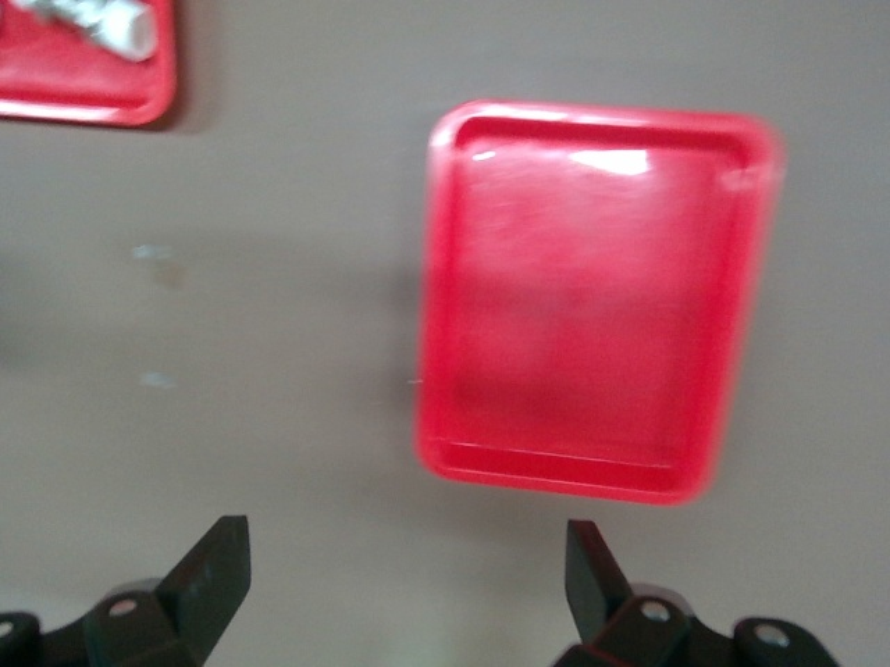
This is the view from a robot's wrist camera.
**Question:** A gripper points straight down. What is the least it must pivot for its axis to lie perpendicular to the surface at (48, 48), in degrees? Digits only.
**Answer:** 1

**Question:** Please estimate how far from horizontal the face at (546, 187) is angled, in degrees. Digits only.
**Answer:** 1

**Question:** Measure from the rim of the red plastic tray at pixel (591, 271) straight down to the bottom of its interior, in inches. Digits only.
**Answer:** 1.2

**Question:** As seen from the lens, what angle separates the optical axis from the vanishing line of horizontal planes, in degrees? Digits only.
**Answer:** 74

